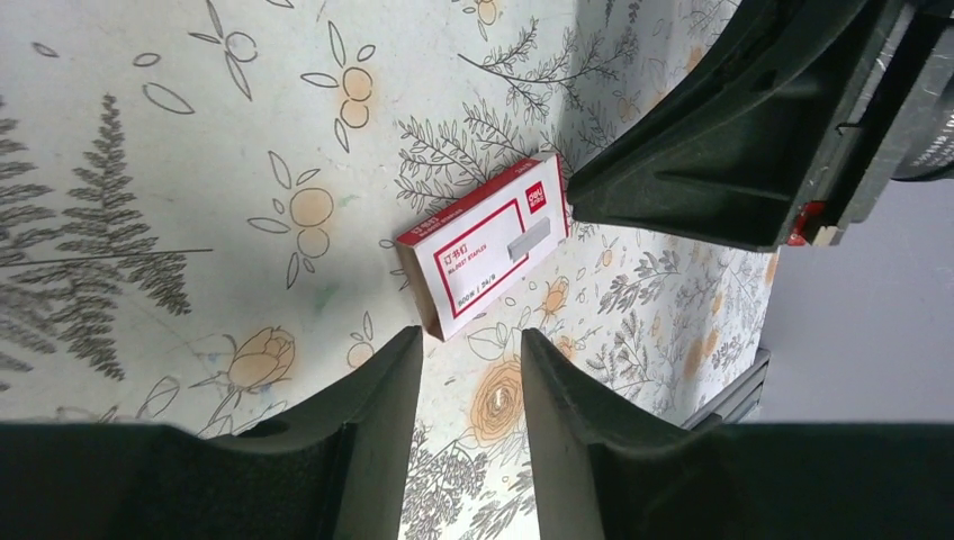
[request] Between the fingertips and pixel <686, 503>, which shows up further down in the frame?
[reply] pixel <686, 503>
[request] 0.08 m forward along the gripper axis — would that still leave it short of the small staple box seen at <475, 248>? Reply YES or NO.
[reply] NO
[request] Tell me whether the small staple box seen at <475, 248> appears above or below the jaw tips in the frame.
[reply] above
